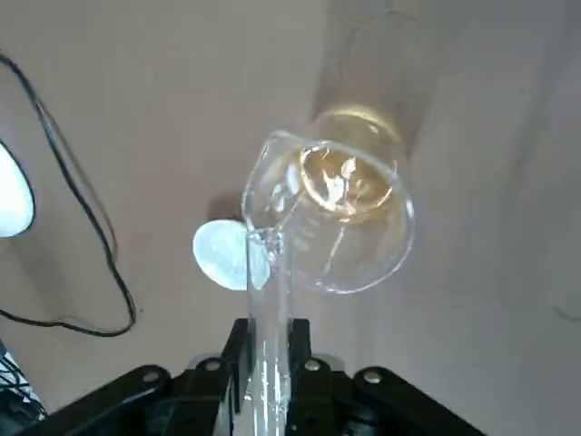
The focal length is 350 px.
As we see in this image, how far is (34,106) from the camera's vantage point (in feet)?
0.972

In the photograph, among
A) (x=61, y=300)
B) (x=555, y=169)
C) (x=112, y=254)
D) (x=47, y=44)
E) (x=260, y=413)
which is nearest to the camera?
(x=260, y=413)

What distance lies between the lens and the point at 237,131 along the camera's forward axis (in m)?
0.254

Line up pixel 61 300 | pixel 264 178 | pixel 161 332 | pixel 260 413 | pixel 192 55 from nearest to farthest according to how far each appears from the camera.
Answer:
pixel 260 413 → pixel 264 178 → pixel 192 55 → pixel 161 332 → pixel 61 300

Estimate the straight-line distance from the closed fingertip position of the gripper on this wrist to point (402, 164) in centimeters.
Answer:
13.5

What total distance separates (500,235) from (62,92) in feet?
1.146

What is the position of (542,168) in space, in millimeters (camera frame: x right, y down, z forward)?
(151, -33, 210)

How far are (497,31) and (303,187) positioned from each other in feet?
0.447

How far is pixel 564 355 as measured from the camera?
272mm

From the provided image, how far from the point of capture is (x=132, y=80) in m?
0.258

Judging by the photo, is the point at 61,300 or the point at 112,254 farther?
the point at 61,300

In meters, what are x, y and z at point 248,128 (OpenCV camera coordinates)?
(-0.031, -0.067, 0.251)

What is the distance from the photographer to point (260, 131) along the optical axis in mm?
249

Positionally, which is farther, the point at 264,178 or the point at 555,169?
the point at 555,169

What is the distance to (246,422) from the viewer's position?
0.173m

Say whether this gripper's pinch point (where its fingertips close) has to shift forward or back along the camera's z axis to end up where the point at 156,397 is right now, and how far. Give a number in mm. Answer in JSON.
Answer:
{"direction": "back", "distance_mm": 56}

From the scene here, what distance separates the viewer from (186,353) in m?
0.416

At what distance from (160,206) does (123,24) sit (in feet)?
0.464

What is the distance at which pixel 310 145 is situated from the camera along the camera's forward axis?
15.0cm

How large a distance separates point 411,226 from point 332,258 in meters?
0.055

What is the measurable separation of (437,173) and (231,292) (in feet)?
0.701

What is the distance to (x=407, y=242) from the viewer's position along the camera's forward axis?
0.151 m

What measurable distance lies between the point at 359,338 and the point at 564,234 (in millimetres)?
180

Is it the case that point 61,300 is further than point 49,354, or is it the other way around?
point 49,354

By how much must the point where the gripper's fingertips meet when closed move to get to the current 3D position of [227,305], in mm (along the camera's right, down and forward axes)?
(-56, 32, 197)

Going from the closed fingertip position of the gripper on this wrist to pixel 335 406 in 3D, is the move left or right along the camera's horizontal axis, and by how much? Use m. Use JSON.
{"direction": "right", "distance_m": 0.019}

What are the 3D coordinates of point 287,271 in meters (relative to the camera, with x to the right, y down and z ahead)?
(-0.002, 0.019, 0.142)
